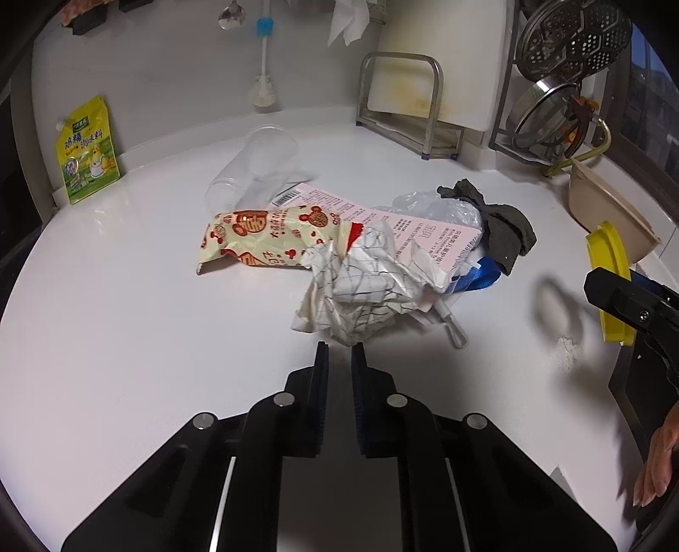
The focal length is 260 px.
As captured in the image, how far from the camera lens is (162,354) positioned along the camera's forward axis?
4.83 inches

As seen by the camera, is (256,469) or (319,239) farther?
(319,239)

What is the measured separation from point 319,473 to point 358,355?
0.057 meters

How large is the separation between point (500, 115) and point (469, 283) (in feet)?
1.122

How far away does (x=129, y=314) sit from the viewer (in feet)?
0.452

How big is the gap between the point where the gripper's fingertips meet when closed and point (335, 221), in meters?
0.073

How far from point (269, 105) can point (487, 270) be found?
447 mm

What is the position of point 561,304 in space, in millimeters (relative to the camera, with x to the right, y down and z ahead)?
(196, 18, 167)

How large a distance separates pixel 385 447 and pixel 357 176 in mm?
282

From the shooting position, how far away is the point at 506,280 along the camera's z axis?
182 mm

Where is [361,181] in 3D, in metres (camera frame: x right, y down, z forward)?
(0.025, -0.115, 0.276)

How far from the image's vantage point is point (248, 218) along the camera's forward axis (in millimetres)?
148

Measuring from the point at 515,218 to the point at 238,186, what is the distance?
0.747ft

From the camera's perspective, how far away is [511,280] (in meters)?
0.183

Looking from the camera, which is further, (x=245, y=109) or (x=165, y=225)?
(x=245, y=109)

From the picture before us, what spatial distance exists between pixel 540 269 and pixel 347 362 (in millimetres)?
207

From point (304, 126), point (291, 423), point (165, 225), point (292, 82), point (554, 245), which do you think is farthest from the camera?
point (304, 126)

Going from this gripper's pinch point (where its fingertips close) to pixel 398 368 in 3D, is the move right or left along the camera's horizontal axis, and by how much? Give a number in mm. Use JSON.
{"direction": "right", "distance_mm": 31}

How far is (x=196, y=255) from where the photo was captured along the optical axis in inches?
7.07

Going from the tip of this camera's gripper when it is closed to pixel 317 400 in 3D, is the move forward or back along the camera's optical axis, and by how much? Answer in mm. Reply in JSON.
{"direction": "back", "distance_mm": 51}

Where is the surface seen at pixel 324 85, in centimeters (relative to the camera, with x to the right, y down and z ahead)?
(-3.1, -38.7, 39.8)

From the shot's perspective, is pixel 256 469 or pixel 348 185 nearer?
pixel 256 469

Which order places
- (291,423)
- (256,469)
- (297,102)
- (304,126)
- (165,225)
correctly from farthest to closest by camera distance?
(304,126), (297,102), (165,225), (291,423), (256,469)

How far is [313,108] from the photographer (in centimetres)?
42.7

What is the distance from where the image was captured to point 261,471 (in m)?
0.047

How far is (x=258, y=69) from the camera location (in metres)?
0.325

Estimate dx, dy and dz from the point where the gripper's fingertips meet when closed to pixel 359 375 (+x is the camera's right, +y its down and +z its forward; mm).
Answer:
(8, -1, -39)
